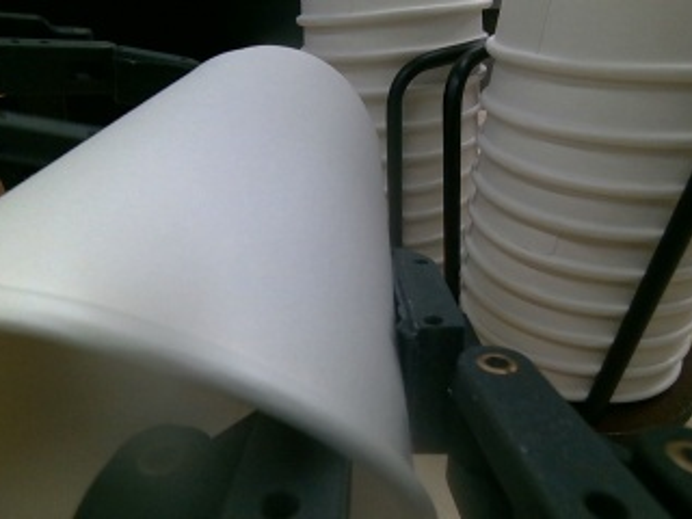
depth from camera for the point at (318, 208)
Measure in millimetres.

79 mm

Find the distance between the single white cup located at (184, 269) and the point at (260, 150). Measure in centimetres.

3.2 cm

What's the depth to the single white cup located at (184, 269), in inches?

2.2 in

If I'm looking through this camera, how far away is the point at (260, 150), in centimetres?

8.1 cm

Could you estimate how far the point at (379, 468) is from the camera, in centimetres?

5.8 cm

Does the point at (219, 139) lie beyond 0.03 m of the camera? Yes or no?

yes

